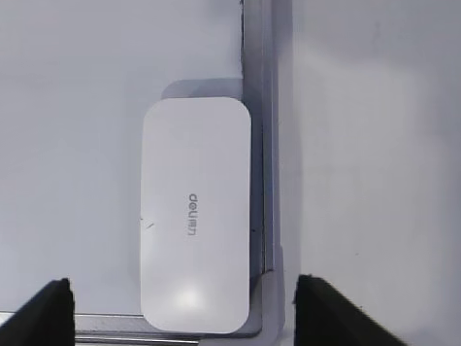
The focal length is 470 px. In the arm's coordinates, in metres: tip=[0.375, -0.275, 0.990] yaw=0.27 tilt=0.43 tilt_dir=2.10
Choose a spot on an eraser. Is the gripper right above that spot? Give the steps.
Eraser: pixel (195, 215)
Going straight down, the gripper lands at: (206, 251)
Gap right in the image ≈ -0.006 m
Gap up in the image ≈ 0.020 m
Image right, in the arm's axes = (cos(yaw), sin(yaw)) = (cos(0.27), sin(0.27)) = (0.964, 0.267)
Image up, in the arm's axes = (-sin(yaw), cos(yaw)) = (-0.267, 0.964)
Move = gap right × image right + gap up × image up = -0.006 × (0.964, 0.267) + 0.020 × (-0.267, 0.964) = (-0.011, 0.018) m
New position = tip + move = (0.375, -0.275) + (-0.011, 0.018) = (0.364, -0.257) m
Length of the move = √((-0.011)² + 0.018²) = 0.021 m
Lined up (within 0.02 m)? 0.021 ≥ 0.02, so no
